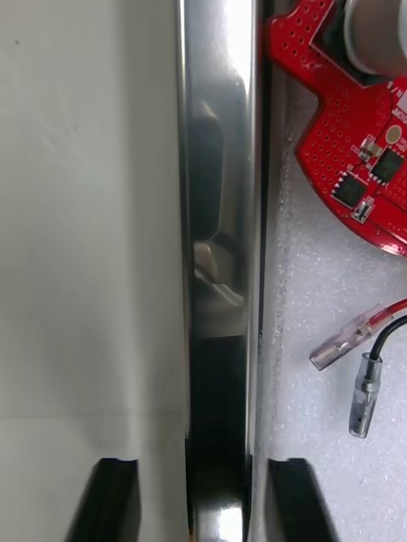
pixel (167, 280) or pixel (199, 467) nearer to camera
Answer in JSON.
Answer: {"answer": "pixel (199, 467)"}
I'm trying to figure out if pixel (356, 281) or pixel (242, 203) is closer to the camera. Which? Answer in JSON.
Answer: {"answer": "pixel (242, 203)"}
Find the distance between pixel (292, 214) and the camera. (in inches) Answer in JSON.
Answer: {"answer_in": 3.5}
At what distance from the camera does pixel (107, 326) appear? (in inches) Answer in JSON.
Answer: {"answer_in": 3.9}
Estimate how far from the lens pixel (58, 423) is. (in inches) Answer in JSON.
Answer: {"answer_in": 4.1}
Pixel (242, 203) is how far from pixel (107, 326)? (in inches) Answer in JSON.
Answer: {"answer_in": 2.1}
